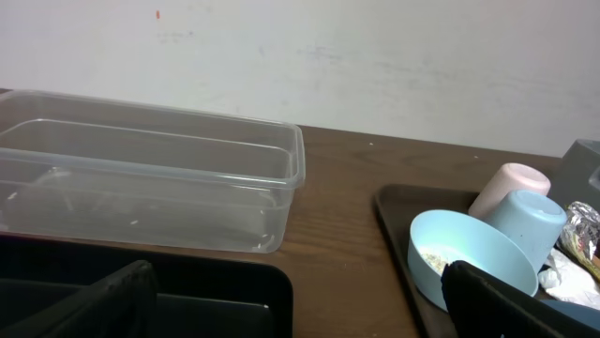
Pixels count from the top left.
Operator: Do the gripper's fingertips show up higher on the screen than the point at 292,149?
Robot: no
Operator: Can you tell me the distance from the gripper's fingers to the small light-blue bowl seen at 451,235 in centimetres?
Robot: 31.0 cm
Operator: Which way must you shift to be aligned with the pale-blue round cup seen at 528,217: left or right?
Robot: right
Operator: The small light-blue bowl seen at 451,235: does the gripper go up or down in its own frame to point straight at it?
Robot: down
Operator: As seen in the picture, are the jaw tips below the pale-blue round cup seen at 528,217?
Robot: yes
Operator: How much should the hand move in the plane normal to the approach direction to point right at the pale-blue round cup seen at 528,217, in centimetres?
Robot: right 22.9 cm / down 10.5 cm
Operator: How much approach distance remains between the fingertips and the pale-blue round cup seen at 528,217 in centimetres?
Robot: 18.2 cm
